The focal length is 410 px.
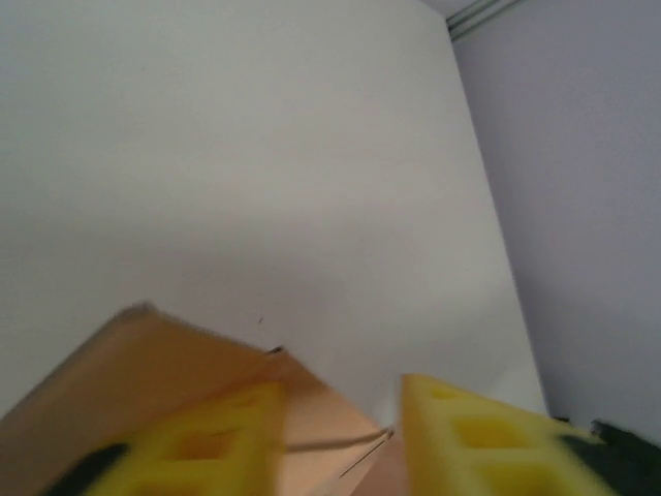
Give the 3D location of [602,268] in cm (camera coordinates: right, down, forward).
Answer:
(41.8, 3.1, 61.0)

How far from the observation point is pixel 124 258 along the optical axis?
0.726 feet

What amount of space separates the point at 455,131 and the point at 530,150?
5.54 inches

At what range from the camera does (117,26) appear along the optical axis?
243 millimetres

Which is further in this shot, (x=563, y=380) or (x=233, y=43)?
(x=563, y=380)

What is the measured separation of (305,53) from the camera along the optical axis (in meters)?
0.38

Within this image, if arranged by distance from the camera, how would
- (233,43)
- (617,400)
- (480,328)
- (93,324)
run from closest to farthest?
(93,324) < (233,43) < (480,328) < (617,400)

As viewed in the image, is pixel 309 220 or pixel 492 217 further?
pixel 492 217

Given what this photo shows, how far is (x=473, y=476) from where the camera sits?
0.06 meters

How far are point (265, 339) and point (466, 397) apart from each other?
0.717 feet

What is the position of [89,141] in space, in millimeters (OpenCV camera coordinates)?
(-130, -58, 219)

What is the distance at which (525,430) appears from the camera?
6.7 cm

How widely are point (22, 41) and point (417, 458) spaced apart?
0.26m

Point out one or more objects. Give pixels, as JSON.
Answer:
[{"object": "paper box", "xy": [155, 362]}]

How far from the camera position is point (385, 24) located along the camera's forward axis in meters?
0.51

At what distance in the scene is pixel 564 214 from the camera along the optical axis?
63.4cm

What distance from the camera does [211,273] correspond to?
26.0 centimetres

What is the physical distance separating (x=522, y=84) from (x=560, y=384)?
0.50m
